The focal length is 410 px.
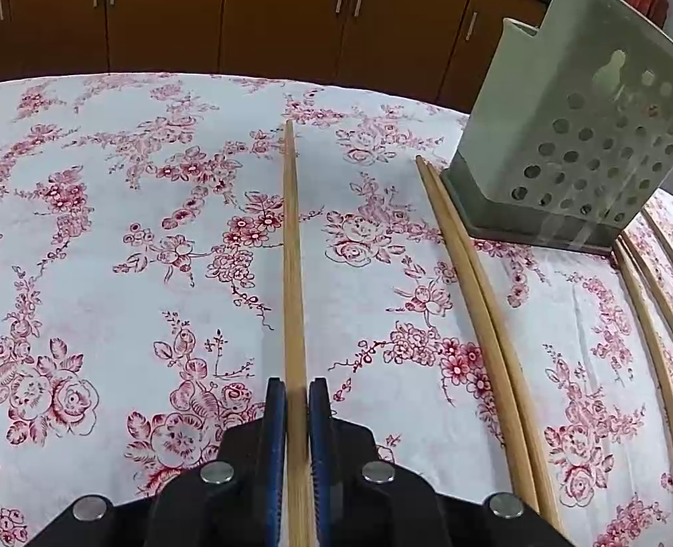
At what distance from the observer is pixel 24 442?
92 mm

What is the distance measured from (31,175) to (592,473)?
11.58 inches

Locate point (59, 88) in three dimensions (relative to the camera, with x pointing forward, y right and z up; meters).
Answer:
(0.224, -0.193, 0.135)

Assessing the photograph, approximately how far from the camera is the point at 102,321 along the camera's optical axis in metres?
0.127

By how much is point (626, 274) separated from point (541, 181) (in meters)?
0.105

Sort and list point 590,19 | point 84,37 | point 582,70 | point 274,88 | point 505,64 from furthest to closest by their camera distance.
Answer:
point 84,37 > point 274,88 > point 505,64 > point 582,70 > point 590,19

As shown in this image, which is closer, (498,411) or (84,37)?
(498,411)

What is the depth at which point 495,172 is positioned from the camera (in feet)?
0.608

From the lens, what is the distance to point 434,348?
0.153 meters

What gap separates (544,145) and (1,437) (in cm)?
24.3

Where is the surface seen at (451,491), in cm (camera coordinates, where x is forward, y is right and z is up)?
(11.7, 3.8, -6.9)

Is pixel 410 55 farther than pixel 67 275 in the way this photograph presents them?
Yes

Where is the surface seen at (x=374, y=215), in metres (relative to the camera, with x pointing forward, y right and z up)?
(0.198, 0.019, 0.028)

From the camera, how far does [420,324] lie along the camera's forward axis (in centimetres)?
16.0

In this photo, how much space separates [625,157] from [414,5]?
3.889ft

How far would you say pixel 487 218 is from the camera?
0.203 metres

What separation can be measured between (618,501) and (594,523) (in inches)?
0.72

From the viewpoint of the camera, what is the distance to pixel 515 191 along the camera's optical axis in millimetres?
190

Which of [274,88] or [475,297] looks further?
[274,88]

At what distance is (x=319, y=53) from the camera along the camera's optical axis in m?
1.176

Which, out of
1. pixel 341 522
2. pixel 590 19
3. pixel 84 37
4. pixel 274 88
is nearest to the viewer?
pixel 341 522

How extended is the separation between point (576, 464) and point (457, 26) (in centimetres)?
135.9

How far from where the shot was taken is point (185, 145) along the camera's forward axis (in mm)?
201
